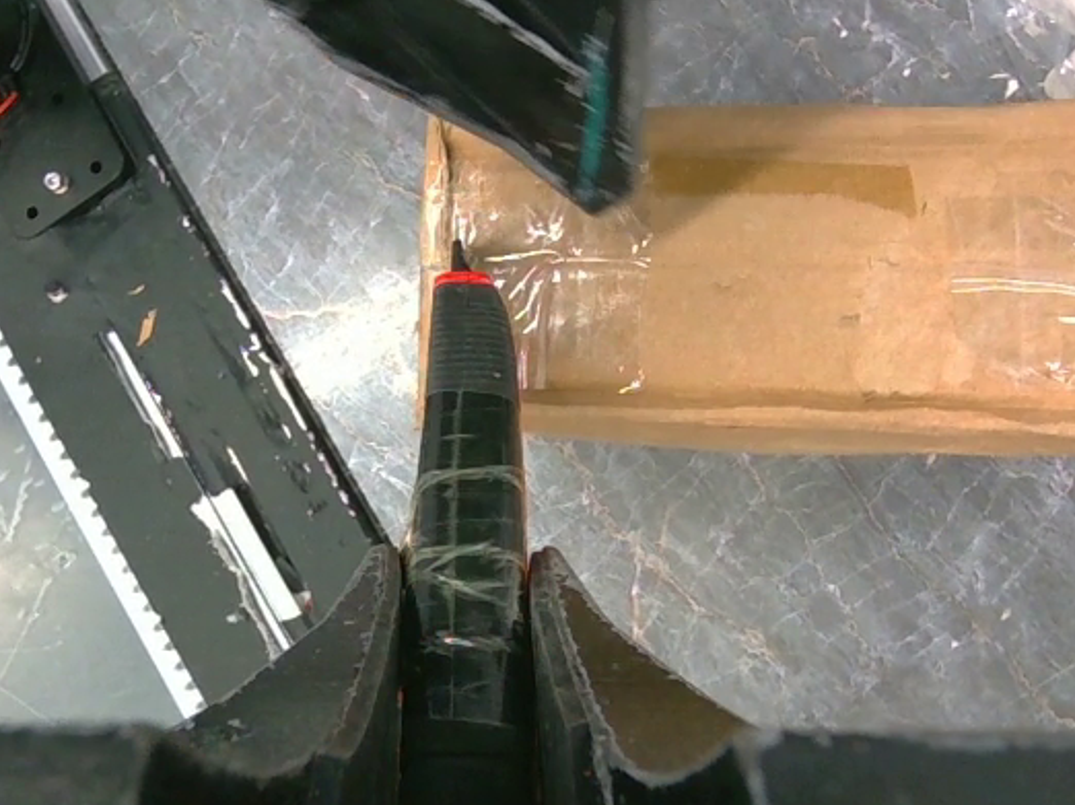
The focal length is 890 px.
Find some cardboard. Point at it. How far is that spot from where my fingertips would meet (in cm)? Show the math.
Where the fingertips would meet: at (472, 564), depth ~ 15.0 cm
Cardboard: at (870, 276), depth ~ 20.1 cm
Forward = object depth - fingertip depth = 20.1 - 15.0 = 5.1 cm
Right of the fingertips ~ 9.0 cm
Down from the fingertips ~ -5.9 cm
Straight-line distance = sqrt(forward**2 + right**2 + down**2) = sqrt(5.1**2 + 9.0**2 + (-5.9)**2) = 11.9 cm
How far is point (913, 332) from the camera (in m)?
0.200
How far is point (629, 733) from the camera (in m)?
0.075
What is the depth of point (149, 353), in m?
0.432
